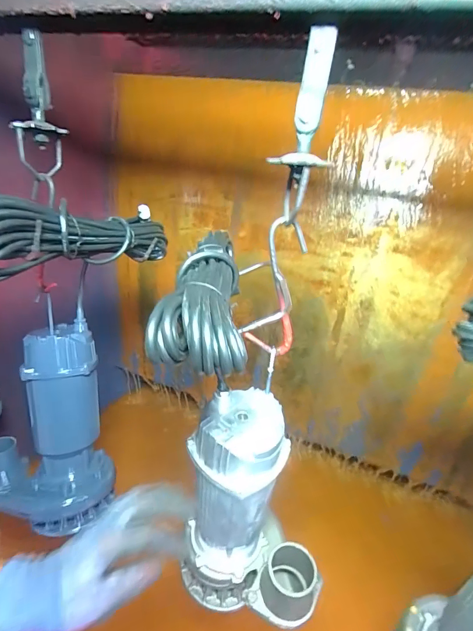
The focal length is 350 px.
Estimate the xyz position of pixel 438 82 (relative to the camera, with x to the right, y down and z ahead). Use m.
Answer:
(0.617, -0.709, 1.063)

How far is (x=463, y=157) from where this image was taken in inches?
38.05

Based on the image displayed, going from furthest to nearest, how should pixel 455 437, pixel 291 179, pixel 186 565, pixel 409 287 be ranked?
pixel 455 437 > pixel 409 287 > pixel 186 565 > pixel 291 179

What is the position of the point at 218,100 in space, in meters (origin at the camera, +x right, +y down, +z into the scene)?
(-0.063, -0.734, 1.193)

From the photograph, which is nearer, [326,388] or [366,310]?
[366,310]

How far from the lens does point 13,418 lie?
0.960 meters

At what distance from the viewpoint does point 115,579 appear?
0.335m

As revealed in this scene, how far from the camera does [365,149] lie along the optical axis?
1054 millimetres

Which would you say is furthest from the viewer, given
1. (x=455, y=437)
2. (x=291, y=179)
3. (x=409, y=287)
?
(x=455, y=437)

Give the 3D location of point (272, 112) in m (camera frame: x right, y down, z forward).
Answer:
(0.118, -0.660, 1.135)

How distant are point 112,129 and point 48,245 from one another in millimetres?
1028

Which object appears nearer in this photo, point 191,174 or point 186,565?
point 186,565

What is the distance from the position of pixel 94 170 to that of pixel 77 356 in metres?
0.932

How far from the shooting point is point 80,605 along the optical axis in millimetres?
319

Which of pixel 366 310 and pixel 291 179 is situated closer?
pixel 291 179

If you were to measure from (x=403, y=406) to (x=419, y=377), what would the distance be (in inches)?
5.06

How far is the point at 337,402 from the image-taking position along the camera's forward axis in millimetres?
1320

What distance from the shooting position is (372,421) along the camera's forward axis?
1.294m

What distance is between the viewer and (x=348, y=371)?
1260 mm

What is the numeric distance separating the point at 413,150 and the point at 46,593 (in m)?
1.217

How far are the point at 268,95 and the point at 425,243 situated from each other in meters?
0.668

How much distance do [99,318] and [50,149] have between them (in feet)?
3.569

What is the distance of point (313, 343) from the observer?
4.094ft
